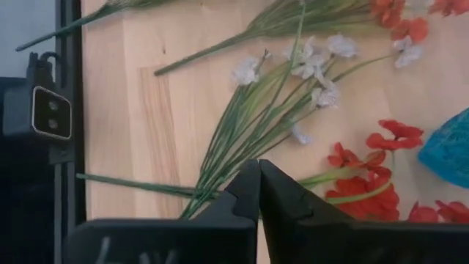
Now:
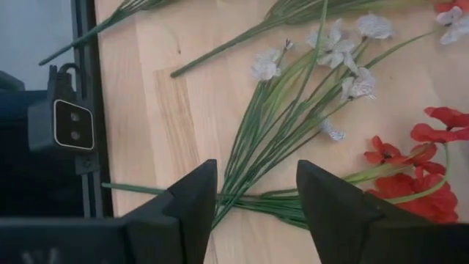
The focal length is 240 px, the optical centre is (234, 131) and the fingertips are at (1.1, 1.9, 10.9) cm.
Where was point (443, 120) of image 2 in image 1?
[392, 131]
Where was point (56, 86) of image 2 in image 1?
[36, 73]
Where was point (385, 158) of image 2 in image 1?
[345, 162]
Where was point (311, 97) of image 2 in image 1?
[283, 103]
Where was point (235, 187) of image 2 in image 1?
[209, 182]
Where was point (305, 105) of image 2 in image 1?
[278, 110]
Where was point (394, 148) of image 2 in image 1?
[352, 154]
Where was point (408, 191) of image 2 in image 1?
[361, 191]
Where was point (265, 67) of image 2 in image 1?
[245, 72]
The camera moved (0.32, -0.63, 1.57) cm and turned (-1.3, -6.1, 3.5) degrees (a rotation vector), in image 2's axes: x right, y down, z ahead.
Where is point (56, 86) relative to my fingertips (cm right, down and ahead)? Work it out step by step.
Same point in image 1: (36, 73)
Lens distortion: small
With the camera's turn undone = (36, 73) rotated by (1.3, 6.1, -3.5) degrees = (72, 82)
Shift in x = 72 − 56 = 16 px
Pixels from centre = 72 − 234 = -162 px
Depth = (focal length × move right − pixels from centre × move ahead) / shift = (240 × 0.32 − (-162) × 1.57) / 16 = (76.8 − (-254.34)) / 16 = 331.14 / 16 = 20.7 cm
Right of the camera = (x − centre x) × depth / focal length = (56 − 234) × 20.7 / 240 = -15.4 cm
Down from the camera = (y − centre y) × depth / focal length = (86 − 131) × 20.7 / 240 = -3.9 cm
Offset = (right, down, depth) − fingertips = (-15.4, -3.9, 20.7) − (1.1, 1.9, 10.9) = (-16.5, -5.8, 9.8) cm
Between the fingers? no
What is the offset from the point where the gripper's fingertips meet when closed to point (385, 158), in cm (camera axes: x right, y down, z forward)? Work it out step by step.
Same point in image 1: (345, 162)
Lens distortion: small
With the camera's turn undone = (345, 162) rotated by (1.3, 6.1, -3.5) degrees = (379, 150)
Shift in y = 150 − 158 = -8 px, too small to triangulate
Estimated depth ≈ 20.7 cm
Right of the camera ≈ 13.2 cm
Down from the camera ≈ 2.4 cm
Offset = (right, down, depth) − fingertips = (13.2, 2.4, 20.7) − (1.1, 1.9, 10.9) = (12.1, 0.5, 9.8) cm
Between the fingers? no
